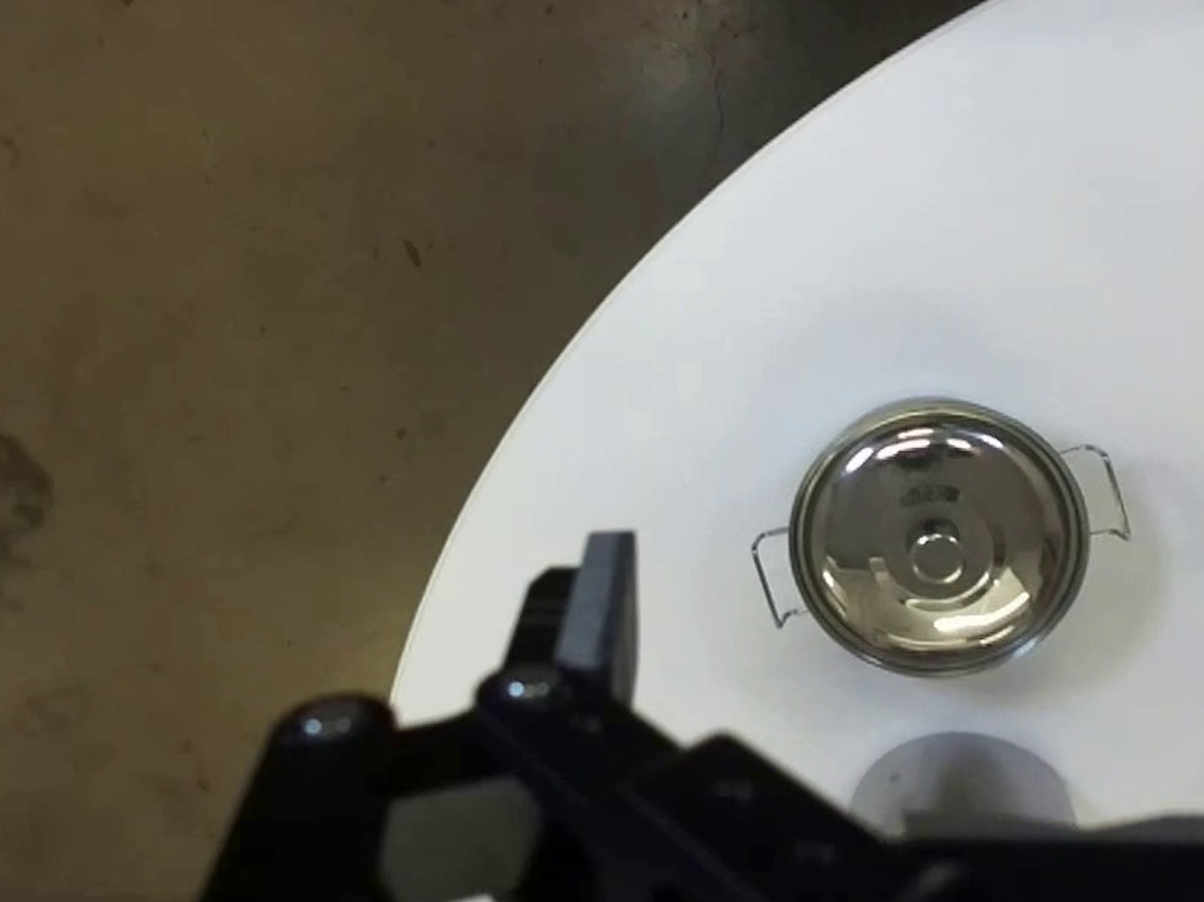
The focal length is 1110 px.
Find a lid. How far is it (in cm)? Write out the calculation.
Position in the image: (937, 507)
Endpoints: (808, 473), (1070, 604)
Apparent size = sqrt((1070 - 808)^2 + (604 - 473)^2) = 293 px
Real size ≈ 9.2 cm
Distance from the camera = focal length * real size / apparent size = 1110 * 9.2 / 293 = 34.9 cm
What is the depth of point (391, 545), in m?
1.412
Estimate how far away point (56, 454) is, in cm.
145.0
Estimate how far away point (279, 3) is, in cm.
126.7
